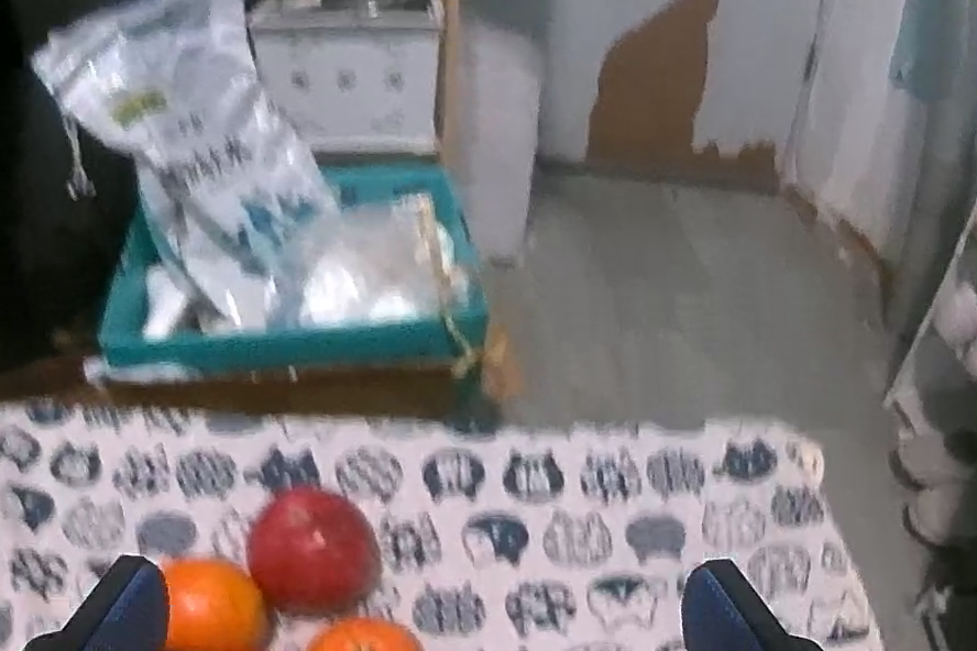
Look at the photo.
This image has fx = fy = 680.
Give me the depth of the red apple at (313, 548). Report lengths in metres. Answer: In camera coordinates, the red apple at (313, 548) has a depth of 0.33 metres.
What width must the gripper clear to close on the red apple at (313, 548)? Report lengths in metres. Answer: The width of the red apple at (313, 548) is 0.07 metres.
What's the camera's distance to the teal crate at (227, 354)? Report lengths in metres. Answer: The z-distance from the camera to the teal crate at (227, 354) is 0.57 metres.
